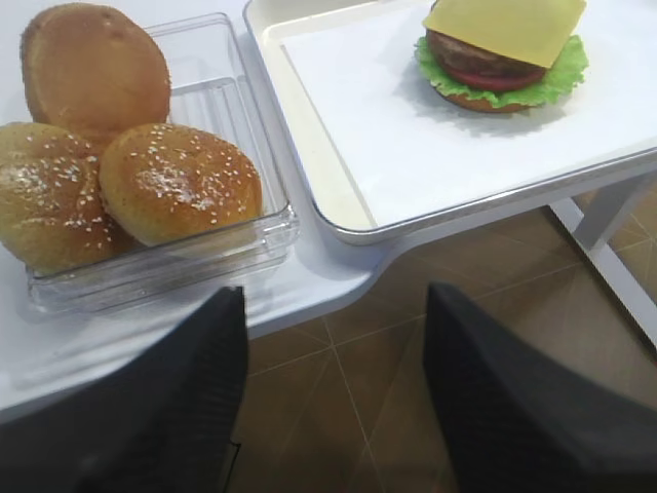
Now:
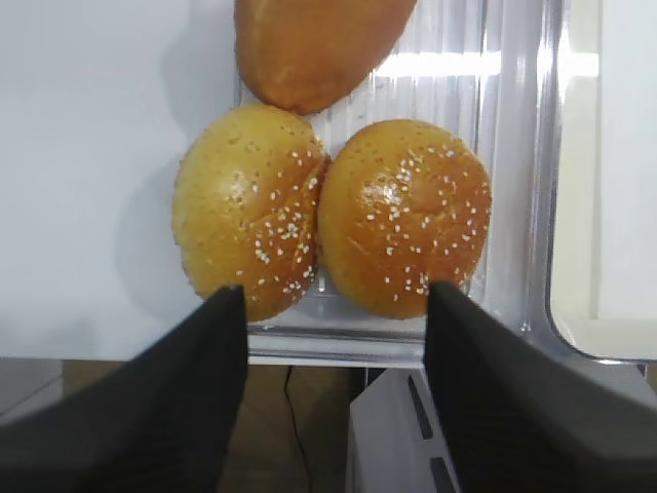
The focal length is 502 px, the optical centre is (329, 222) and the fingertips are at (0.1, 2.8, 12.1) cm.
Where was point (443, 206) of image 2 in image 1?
[198, 150]
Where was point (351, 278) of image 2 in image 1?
[131, 201]
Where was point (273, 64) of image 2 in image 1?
[53, 99]
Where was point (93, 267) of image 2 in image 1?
out of view
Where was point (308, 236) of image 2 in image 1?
[91, 191]
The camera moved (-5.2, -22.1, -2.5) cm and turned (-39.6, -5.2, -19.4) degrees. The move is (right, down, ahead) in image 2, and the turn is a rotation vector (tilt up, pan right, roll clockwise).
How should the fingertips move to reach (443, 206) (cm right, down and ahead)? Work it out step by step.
Match in image 1: (198, 150)
Lens distortion: small
With the camera's turn undone = (198, 150) rotated by (39.6, 5.2, 19.4) degrees = (319, -378)
Shift in y = -378 − 206 = -584 px
Pixels from centre = -378 − 222 = -600 px
Depth = (focal length × move down − pixels from centre × move ahead) / shift = (502 × (-22.1) − (-600) × (-2.5)) / (-584) = (-11094.2 − 1500) / (-584) = -12594.2 / (-584) = 21.6 cm
Right of the camera = (x − centre x) × depth / focal length = (443 − 329) × 21.6 / 502 = 4.9 cm
Down from the camera = (y − centre y) × depth / focal length = (206 − 222) × 21.6 / 502 = -0.7 cm
From the fingertips = (right, down, depth) − fingertips = (4.9, -0.7, 21.6) − (0.1, 2.8, 12.1) = (4.8, -3.5, 9.5) cm
Between the fingers? no
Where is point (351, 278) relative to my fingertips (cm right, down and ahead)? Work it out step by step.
Match in image 1: (131, 201)
Lens distortion: small
With the camera's turn undone = (131, 201) rotated by (39.6, 5.2, 19.4) degrees = (215, -308)
Shift in y = -308 − 278 = -586 px
Pixels from centre = -308 − 222 = -530 px
Depth = (focal length × move down − pixels from centre × move ahead) / shift = (502 × (-22.1) − (-530) × (-2.5)) / (-586) = (-11094.2 − 1325) / (-586) = -12419.2 / (-586) = 21.2 cm
Right of the camera = (x − centre x) × depth / focal length = (351 − 329) × 21.2 / 502 = 0.9 cm
Down from the camera = (y − centre y) × depth / focal length = (278 − 222) × 21.2 / 502 = 2.4 cm
From the fingertips = (right, down, depth) − fingertips = (0.9, 2.4, 21.2) − (0.1, 2.8, 12.1) = (0.8, -0.4, 9.1) cm
Between the fingers? no
